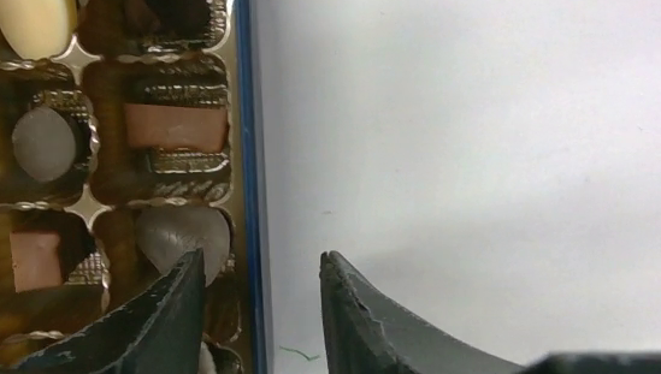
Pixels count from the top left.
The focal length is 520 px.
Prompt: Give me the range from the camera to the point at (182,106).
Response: roughly 7.1 in

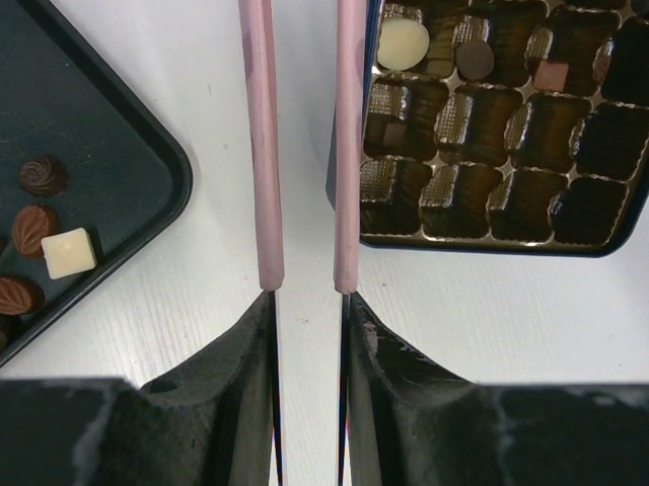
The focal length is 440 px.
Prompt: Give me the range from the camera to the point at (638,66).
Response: roughly 9.0 in

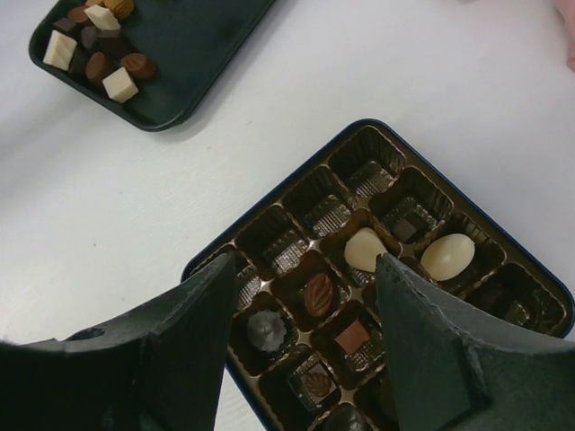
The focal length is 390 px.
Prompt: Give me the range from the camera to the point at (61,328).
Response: roughly 13.9 in

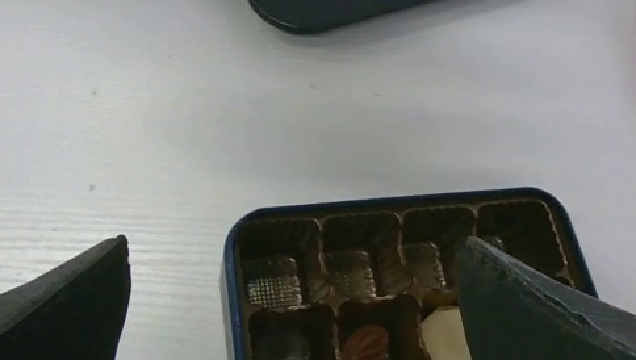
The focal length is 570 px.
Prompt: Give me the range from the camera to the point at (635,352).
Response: roughly 2.9 in

